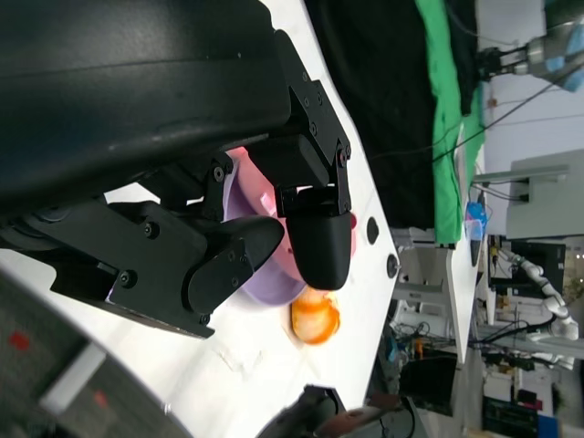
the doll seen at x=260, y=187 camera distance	0.4 meters
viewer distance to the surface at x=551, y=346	2.0 meters
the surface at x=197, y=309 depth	0.1 meters
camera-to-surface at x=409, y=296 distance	1.5 meters
